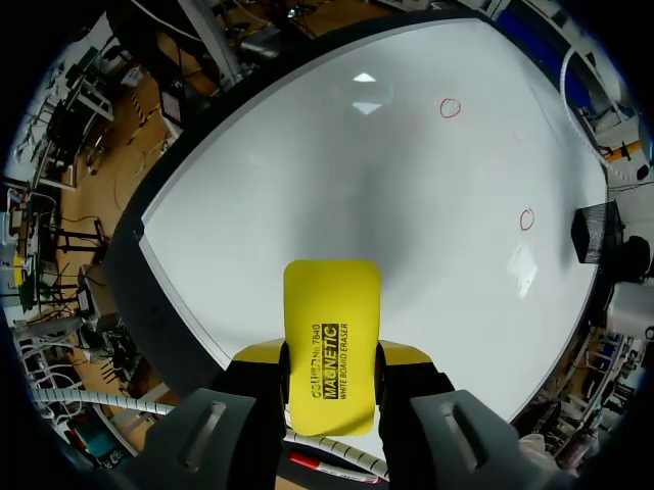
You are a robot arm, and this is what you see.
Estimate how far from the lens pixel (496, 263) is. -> Approx. 7.0 inches
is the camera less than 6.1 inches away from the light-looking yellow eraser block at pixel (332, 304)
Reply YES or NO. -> YES
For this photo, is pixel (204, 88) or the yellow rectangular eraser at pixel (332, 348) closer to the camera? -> The yellow rectangular eraser at pixel (332, 348)
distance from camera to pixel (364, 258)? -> Approx. 7.1 inches
